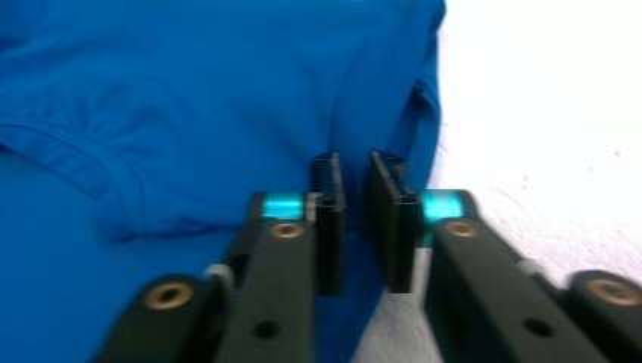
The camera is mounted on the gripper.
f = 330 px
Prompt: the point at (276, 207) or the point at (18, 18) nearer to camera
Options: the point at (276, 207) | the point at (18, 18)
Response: the point at (276, 207)

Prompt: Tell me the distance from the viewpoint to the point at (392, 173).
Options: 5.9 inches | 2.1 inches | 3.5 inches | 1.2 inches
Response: 3.5 inches

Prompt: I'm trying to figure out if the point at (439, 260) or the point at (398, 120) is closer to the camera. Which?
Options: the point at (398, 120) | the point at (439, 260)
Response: the point at (439, 260)

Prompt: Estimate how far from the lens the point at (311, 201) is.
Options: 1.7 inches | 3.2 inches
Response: 3.2 inches

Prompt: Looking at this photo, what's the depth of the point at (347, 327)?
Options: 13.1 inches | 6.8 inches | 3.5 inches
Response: 3.5 inches

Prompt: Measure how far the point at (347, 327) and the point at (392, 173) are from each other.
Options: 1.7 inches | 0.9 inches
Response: 1.7 inches

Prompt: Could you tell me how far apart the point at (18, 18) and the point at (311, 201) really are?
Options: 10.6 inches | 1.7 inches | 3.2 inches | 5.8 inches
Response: 10.6 inches

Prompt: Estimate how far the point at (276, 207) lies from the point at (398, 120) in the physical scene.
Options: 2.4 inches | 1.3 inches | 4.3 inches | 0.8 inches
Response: 2.4 inches

